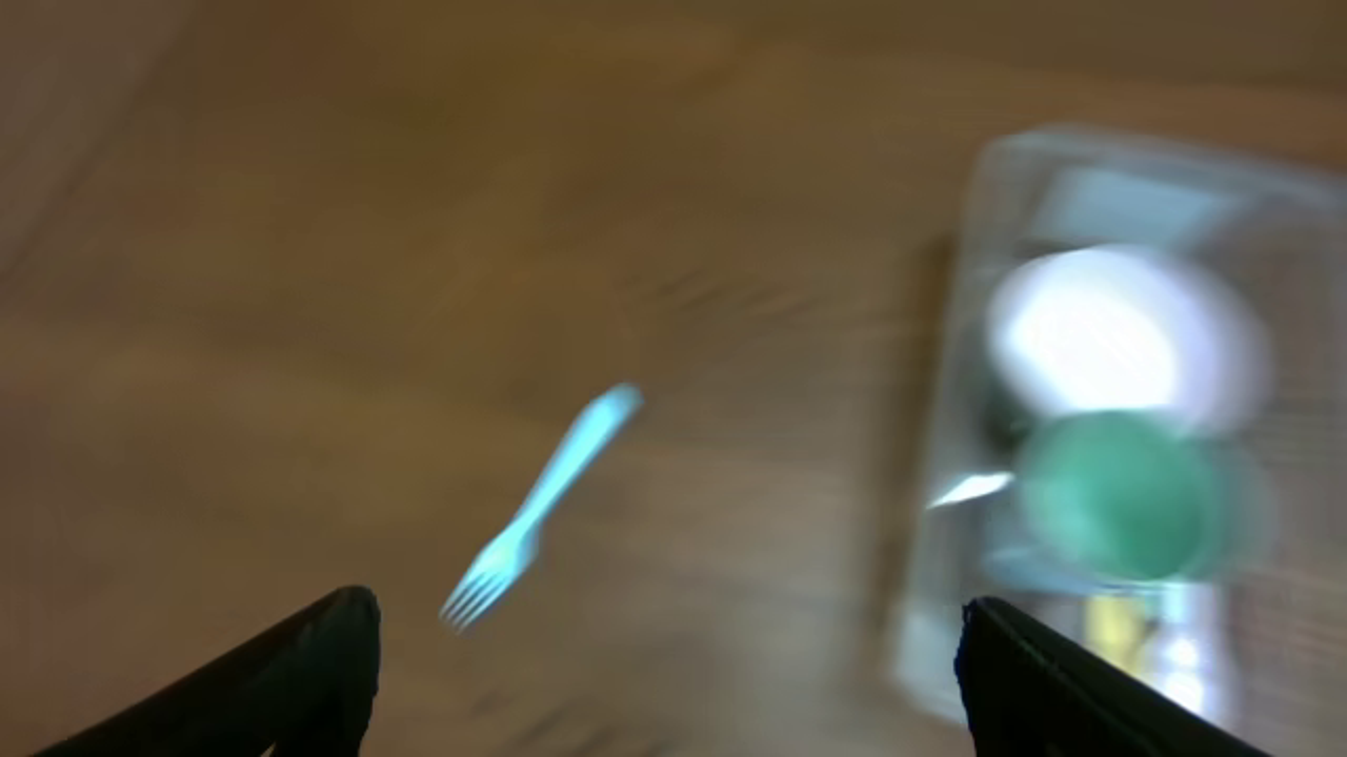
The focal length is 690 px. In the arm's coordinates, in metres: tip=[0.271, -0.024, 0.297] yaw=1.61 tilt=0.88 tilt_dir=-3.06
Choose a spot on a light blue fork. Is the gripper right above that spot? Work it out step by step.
Light blue fork: at (501, 560)
Where the gripper would land: (697, 673)
Gap right in the picture ≈ -0.116 m
Gap up in the picture ≈ 0.061 m
Picture right, in the arm's axes = (cos(yaw), sin(yaw)) = (cos(1.61), sin(1.61)) = (-0.039, 0.999)
Picture up, in the arm's axes = (-sin(yaw), cos(yaw)) = (-0.999, -0.039)
Move = gap right · picture right + gap up · picture up = -0.116 · (-0.039, 0.999) + 0.061 · (-0.999, -0.039) = (-0.056, -0.118) m
Target = tip + move = (0.271, -0.024) + (-0.056, -0.118) = (0.215, -0.142) m
Distance to move = √((-0.056)² + (-0.118)²) = 0.131 m
Lined up (within 0.02 m)? 0.131 ≥ 0.02, so no
